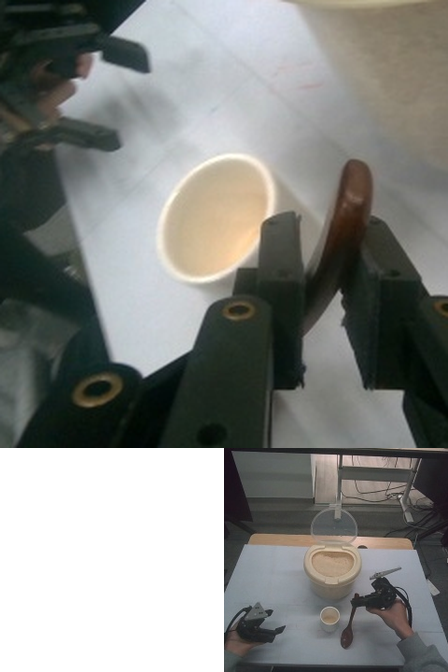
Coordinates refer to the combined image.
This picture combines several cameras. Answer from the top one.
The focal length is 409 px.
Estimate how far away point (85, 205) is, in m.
0.36
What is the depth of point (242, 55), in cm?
33.9
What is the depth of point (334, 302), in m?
0.21
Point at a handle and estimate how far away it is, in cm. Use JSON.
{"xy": [351, 209], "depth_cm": 8.6}
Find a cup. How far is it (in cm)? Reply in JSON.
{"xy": [216, 218], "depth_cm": 21.3}
